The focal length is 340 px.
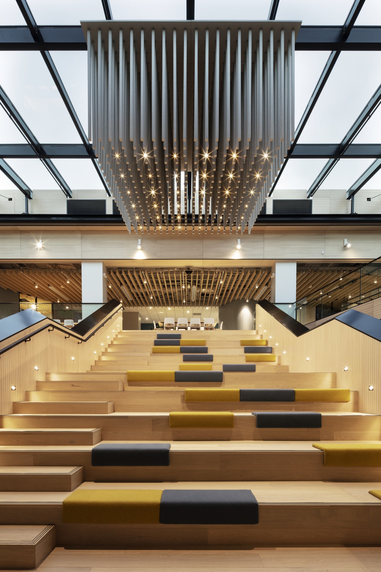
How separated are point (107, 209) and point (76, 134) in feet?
9.32

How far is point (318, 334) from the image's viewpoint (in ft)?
15.8

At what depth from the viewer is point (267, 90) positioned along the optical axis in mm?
3980

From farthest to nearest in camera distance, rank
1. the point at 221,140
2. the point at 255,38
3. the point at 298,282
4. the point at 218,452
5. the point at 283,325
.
the point at 298,282
the point at 283,325
the point at 221,140
the point at 255,38
the point at 218,452

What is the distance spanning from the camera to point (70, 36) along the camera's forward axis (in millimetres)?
5277

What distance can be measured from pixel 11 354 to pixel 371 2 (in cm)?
668

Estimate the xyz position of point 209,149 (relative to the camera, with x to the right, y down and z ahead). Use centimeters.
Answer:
(26, -180, 454)

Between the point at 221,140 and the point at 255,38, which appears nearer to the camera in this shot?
the point at 255,38

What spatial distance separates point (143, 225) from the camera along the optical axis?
7.56 meters

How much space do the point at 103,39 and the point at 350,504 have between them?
16.0 feet

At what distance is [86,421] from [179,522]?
1364 mm

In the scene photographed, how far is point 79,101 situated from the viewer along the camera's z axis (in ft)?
22.2

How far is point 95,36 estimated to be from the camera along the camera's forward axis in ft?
12.4

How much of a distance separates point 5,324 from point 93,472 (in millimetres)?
1933

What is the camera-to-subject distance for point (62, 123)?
24.4 feet

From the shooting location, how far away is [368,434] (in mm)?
3164

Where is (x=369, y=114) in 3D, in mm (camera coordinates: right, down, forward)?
(3645, -3494, 7012)

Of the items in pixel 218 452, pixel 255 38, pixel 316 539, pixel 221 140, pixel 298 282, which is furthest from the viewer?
pixel 298 282

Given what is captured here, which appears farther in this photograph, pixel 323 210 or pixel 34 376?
pixel 323 210

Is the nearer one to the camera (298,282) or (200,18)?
(200,18)

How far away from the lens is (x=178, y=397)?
11.8 ft

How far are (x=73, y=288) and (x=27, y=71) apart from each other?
969 cm

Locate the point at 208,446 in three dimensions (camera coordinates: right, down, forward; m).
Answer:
(0.15, 1.34, 2.89)
